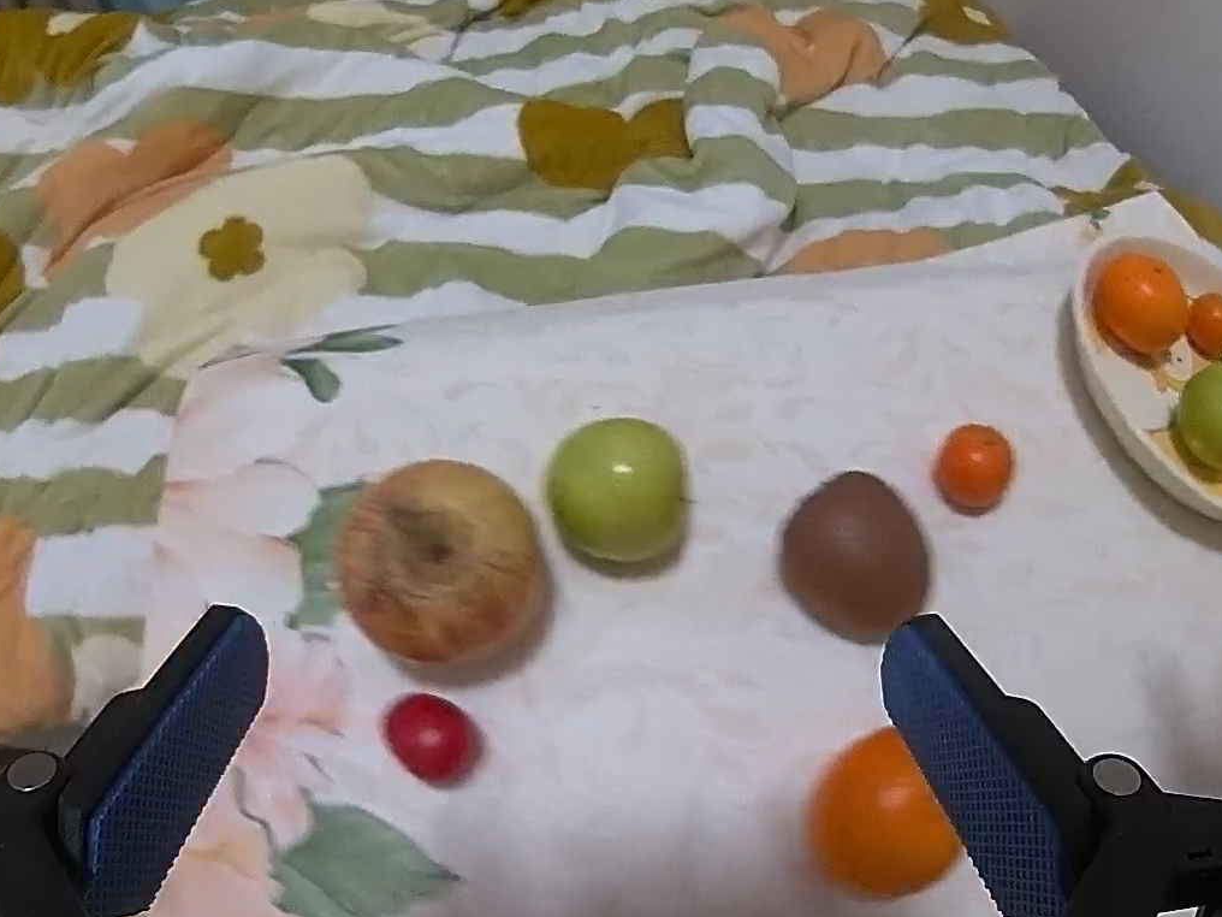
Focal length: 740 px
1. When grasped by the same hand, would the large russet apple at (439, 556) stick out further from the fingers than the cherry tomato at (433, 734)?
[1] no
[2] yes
2
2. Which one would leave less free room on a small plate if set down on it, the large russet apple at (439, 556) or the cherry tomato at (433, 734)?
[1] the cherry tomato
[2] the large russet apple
2
